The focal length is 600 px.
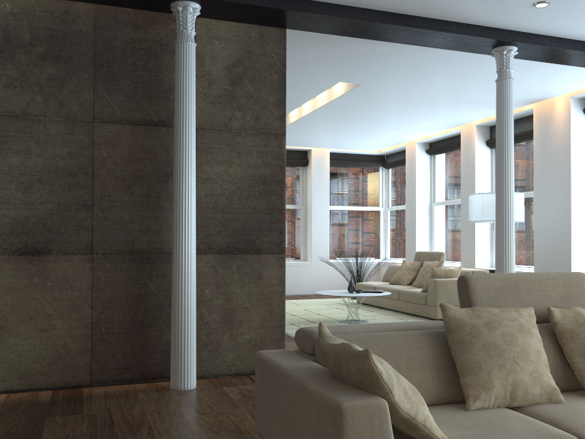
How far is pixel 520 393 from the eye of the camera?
2.59 metres

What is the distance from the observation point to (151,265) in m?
4.73

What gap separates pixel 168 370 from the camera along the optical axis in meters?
4.74

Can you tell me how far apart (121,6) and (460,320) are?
3525 mm

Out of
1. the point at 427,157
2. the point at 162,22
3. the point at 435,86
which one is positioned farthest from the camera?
the point at 427,157

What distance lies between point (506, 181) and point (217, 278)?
276 cm

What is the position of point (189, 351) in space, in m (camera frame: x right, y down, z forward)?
(-0.76, 0.98, 4.50)

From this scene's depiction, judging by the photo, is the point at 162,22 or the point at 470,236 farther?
the point at 470,236

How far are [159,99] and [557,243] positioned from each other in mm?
5779

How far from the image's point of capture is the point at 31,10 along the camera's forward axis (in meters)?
4.51

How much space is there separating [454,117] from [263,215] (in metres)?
5.20

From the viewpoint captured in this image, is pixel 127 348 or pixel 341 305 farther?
pixel 341 305

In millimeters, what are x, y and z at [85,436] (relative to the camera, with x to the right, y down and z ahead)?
(-1166, 1224, 3407)

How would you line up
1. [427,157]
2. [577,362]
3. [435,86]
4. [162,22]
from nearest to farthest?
[577,362], [162,22], [435,86], [427,157]

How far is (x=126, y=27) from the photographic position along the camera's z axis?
4.73m

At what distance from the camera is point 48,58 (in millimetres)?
4535

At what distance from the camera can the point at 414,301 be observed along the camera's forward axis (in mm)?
8683

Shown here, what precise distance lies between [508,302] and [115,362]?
9.85 ft

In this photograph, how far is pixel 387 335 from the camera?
272cm

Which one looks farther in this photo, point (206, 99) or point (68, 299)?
point (206, 99)

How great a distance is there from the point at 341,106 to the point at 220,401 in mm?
5301

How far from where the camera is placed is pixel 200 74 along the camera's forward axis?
4.91 meters

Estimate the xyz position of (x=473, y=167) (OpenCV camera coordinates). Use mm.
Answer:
(2955, -851, 9836)
